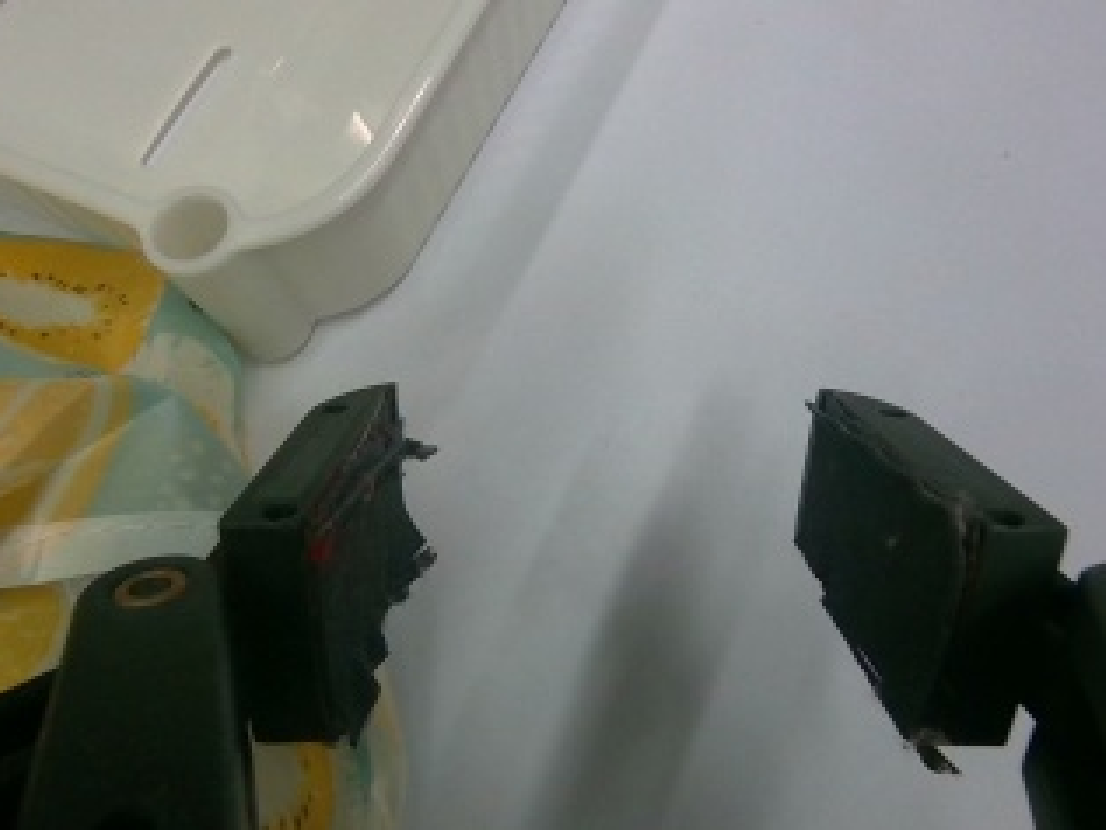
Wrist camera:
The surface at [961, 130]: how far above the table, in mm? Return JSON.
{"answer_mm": 0}
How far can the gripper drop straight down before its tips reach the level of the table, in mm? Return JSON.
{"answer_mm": 29}
